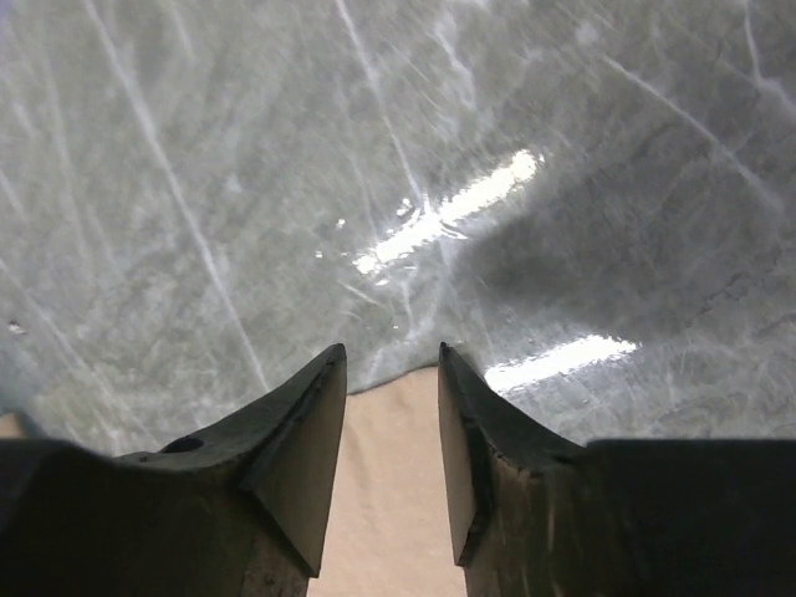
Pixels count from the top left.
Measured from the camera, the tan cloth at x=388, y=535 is 0.243 metres away.
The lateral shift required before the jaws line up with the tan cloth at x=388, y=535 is 0.004 metres to the left.
